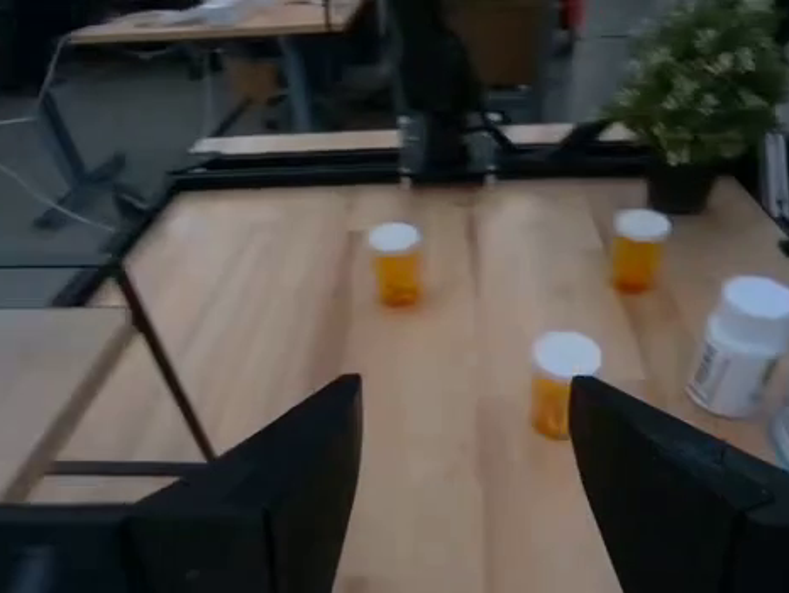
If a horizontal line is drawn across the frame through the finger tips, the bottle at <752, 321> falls above it.
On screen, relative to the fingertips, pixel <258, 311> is higher.
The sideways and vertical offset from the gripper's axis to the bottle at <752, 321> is 0.197m to the right and 0.070m down.
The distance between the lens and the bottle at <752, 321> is 0.348m.
